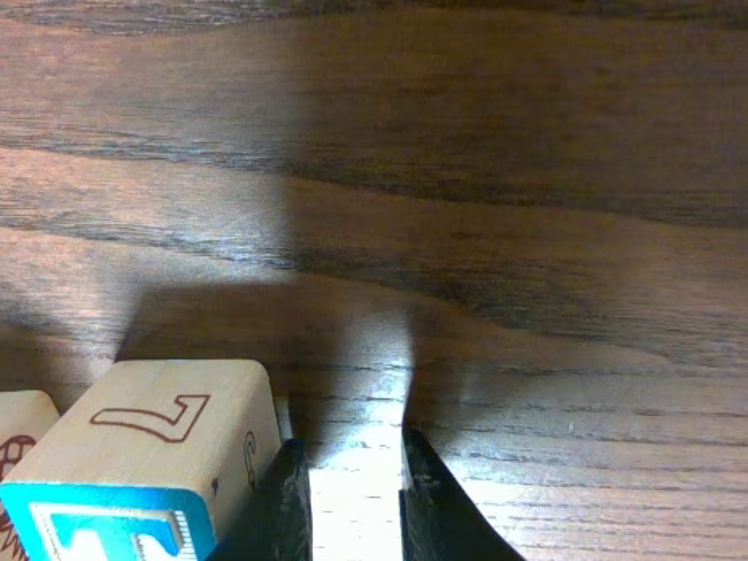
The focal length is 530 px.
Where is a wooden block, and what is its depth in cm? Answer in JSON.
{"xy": [124, 494], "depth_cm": 6.7}
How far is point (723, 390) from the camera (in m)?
0.083
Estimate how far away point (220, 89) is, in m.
0.074
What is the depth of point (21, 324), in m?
0.096
